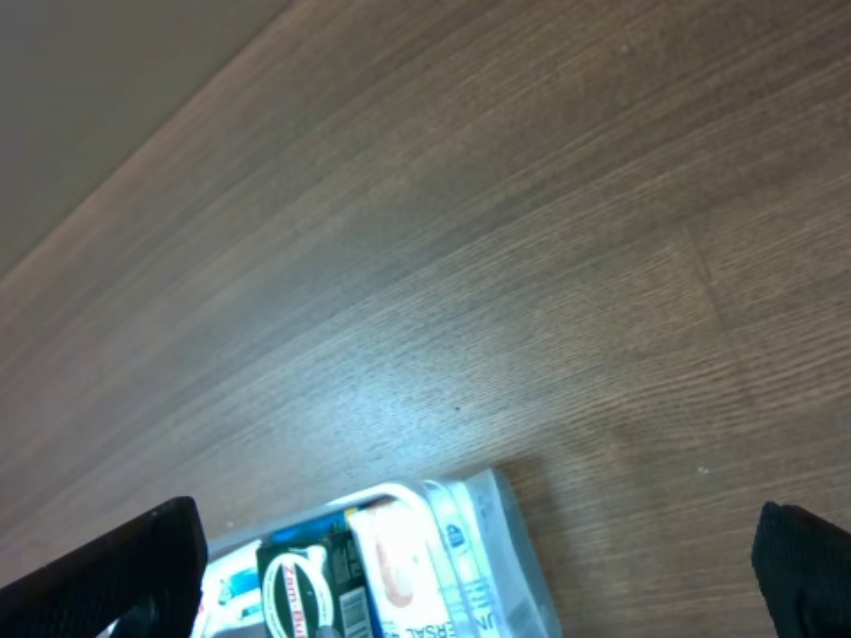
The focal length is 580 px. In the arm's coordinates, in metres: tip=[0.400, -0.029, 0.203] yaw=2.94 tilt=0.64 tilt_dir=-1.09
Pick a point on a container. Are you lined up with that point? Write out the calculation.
Container: pixel (467, 520)
Going straight down, the gripper lands at: (680, 409)
Error right in the image ~ -0.098 m
Error up in the image ~ -0.057 m
Image right, in the arm's axes = (cos(yaw), sin(yaw)) = (cos(2.94), sin(2.94)) = (-0.980, 0.200)
Image up, in the arm's axes = (-sin(yaw), cos(yaw)) = (-0.200, -0.980)
Move = error right * image right + error up * image up = -0.098 * (-0.980, 0.200) + (-0.057) * (-0.200, -0.980) = (0.107, 0.036) m
Goal = tip + move = (0.400, -0.029) + (0.107, 0.036) = (0.507, 0.007) m
Distance to move = sqrt(0.107**2 + 0.036**2) = 0.113 m
Lined up (within 0.02 m)? 0.113 >= 0.02, so no
